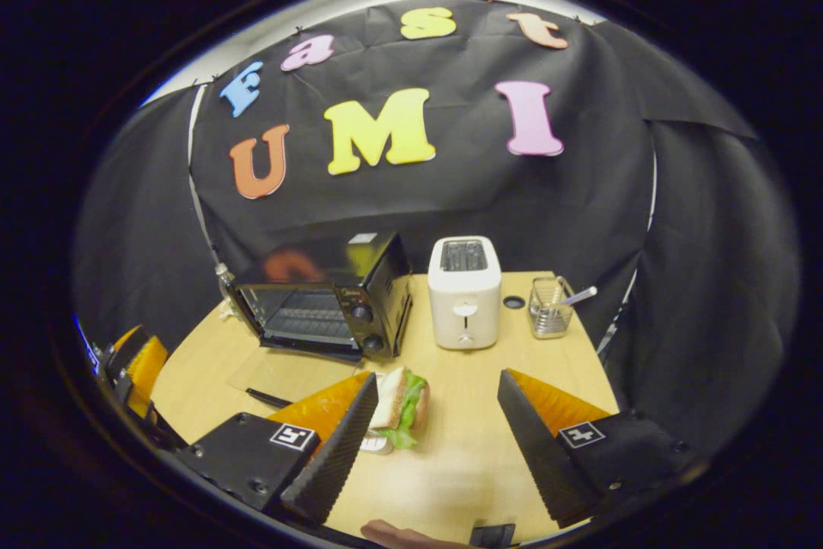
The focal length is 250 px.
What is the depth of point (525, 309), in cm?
54.4
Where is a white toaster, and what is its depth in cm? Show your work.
Position in the image: (465, 268)
Opposite edges: (429, 292), (500, 292)
Apparent size = 500 - 429 = 71 px
True size ~ 11.5 cm
Depth = focal length * true size / apparent size = 250 * 11.5 / 71 = 40.5 cm
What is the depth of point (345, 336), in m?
0.440
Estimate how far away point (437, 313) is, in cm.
41.1
